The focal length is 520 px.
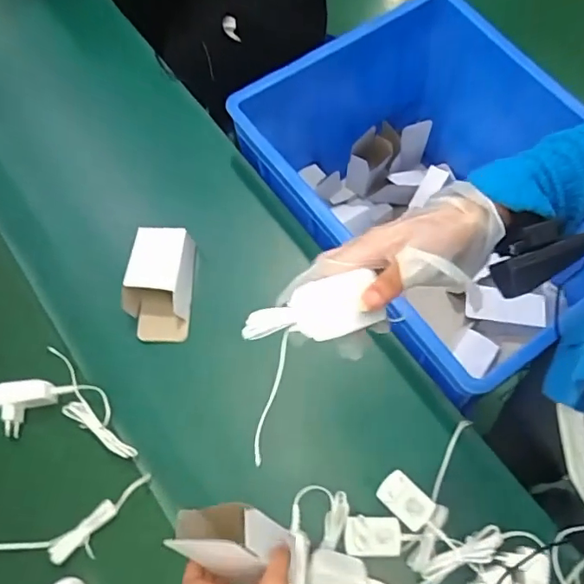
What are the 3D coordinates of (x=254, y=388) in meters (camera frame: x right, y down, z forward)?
(-0.056, 0.153, 0.837)

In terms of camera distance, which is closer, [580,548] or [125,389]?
[580,548]

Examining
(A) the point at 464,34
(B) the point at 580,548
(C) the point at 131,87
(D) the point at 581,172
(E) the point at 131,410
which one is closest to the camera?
(D) the point at 581,172

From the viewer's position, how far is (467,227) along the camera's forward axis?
338mm

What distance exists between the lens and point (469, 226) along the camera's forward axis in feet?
1.109

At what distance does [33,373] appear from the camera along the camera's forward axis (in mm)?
717

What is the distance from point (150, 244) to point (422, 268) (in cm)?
46.7

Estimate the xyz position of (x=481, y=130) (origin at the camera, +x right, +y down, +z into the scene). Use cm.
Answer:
(39.8, -33.9, 106.6)

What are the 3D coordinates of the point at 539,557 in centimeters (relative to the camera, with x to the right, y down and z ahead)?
(26.0, 27.8, 51.6)

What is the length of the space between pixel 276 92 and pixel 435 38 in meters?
0.304

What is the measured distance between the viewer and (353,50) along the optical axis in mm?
817

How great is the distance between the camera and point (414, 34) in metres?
0.848

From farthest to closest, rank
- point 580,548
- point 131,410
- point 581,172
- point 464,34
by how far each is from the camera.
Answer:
point 464,34 → point 131,410 → point 580,548 → point 581,172

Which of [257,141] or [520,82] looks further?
[520,82]

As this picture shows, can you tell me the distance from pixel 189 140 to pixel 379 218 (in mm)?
378

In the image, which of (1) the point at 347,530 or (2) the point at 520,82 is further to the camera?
(2) the point at 520,82

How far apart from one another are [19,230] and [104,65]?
37.9 centimetres

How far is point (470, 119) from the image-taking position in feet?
3.417

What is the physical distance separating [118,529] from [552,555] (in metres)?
0.477

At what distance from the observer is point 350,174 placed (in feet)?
3.193

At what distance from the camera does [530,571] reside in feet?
1.691

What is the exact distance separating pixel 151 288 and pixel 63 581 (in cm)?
33.9

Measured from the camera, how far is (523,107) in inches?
40.08
